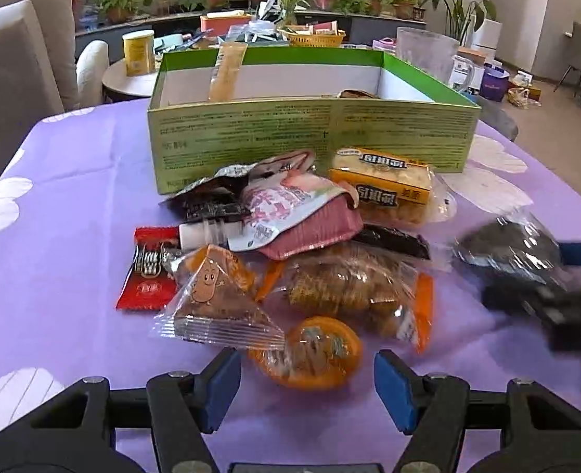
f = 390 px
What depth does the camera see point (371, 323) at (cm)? 19.3 cm
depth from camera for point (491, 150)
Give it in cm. 39.6 cm
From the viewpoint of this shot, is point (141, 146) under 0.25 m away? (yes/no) No
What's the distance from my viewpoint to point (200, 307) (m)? 0.170 m
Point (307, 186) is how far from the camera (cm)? 22.8 cm
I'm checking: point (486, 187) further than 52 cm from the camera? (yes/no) No
